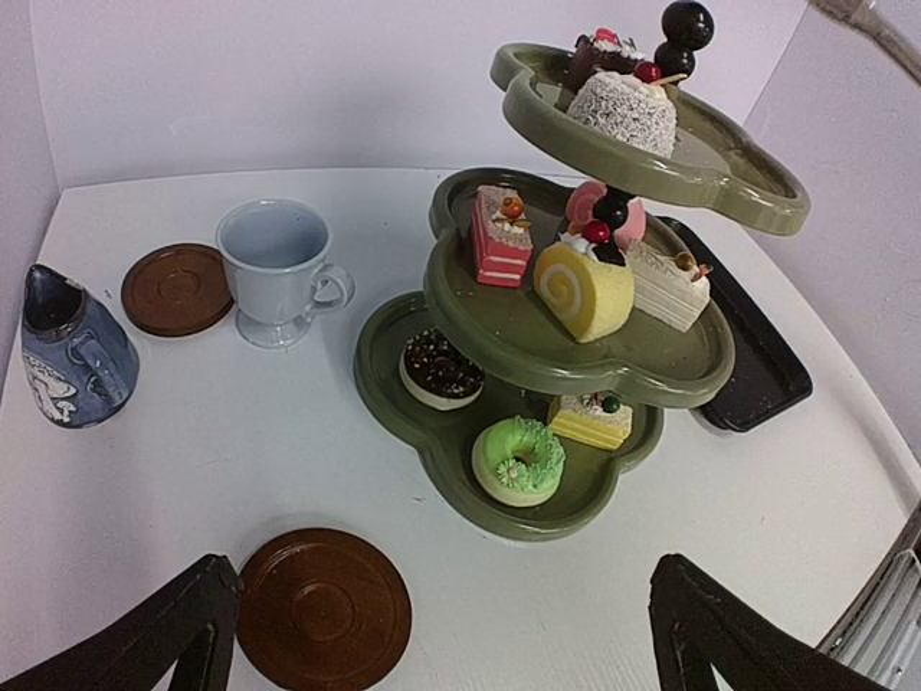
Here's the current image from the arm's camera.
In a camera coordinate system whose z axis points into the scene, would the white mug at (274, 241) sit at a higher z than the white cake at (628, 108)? Yes.
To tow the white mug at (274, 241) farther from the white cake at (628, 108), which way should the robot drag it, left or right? Left.
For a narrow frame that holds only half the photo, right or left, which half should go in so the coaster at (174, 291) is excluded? Right.
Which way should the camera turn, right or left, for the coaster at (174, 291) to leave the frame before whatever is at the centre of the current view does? Right.
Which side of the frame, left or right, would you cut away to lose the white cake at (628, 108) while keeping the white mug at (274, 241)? Right.
